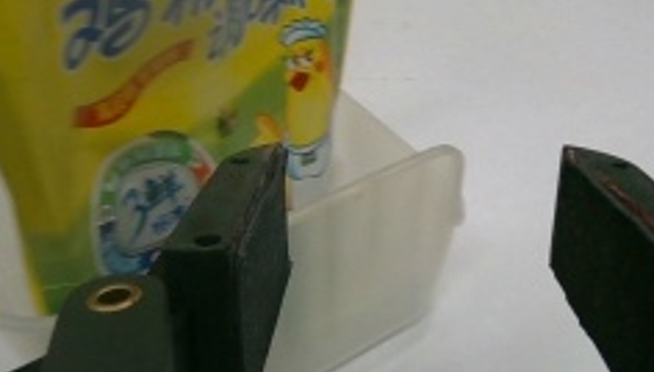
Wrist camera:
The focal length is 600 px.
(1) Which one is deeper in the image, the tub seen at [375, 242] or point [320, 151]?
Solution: point [320, 151]
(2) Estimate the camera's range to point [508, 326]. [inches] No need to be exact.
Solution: about 9 in
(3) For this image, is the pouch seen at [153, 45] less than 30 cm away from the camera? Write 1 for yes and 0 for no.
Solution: 1
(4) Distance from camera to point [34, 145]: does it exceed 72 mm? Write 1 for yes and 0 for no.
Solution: 1
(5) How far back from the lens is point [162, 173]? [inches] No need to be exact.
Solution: about 6 in
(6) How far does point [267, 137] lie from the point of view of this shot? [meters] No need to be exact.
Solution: about 0.20 m
